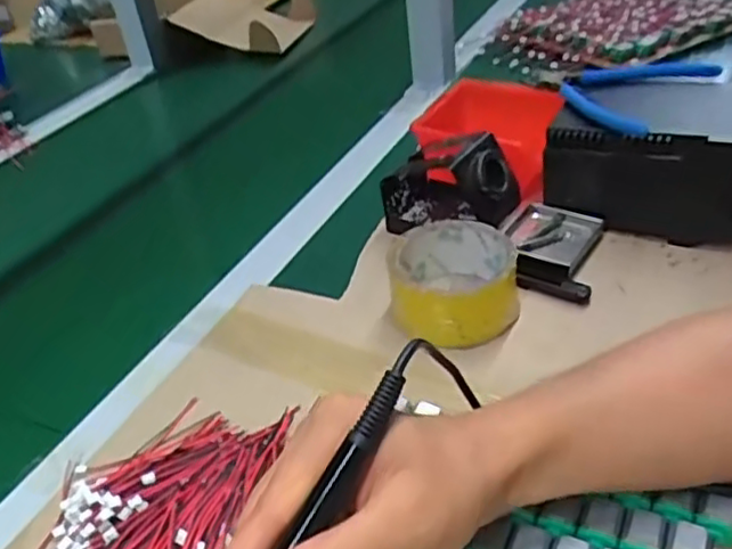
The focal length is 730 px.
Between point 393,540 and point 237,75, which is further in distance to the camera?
point 237,75

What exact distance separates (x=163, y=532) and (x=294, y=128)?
89.9 cm

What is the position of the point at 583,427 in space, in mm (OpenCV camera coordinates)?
(99, 70, 332)

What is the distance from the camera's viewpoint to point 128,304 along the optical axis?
46.53 inches

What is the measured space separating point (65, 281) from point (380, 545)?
0.960m

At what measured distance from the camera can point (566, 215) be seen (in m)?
0.578

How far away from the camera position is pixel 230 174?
3.868 feet

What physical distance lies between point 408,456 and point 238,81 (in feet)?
2.818

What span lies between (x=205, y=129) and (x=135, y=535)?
0.806 meters

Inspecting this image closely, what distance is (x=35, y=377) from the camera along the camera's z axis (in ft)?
3.523

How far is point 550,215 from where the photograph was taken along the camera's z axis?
1.927 feet

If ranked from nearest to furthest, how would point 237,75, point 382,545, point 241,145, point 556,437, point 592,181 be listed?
point 382,545 < point 556,437 < point 592,181 < point 237,75 < point 241,145

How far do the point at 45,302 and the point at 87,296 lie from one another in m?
0.062

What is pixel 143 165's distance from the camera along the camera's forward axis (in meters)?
1.084

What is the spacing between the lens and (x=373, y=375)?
47.9 centimetres

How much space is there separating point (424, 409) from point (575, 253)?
196 millimetres

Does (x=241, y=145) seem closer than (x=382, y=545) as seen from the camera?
No

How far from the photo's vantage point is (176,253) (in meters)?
1.203

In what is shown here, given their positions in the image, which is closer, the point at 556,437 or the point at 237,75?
the point at 556,437

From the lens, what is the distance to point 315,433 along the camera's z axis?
11.88 inches

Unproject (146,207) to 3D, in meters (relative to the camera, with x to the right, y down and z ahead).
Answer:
(-0.340, -0.103, 1.127)

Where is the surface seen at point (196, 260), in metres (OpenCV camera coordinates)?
(-0.287, -0.024, 1.235)

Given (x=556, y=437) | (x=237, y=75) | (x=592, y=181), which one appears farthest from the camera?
(x=237, y=75)
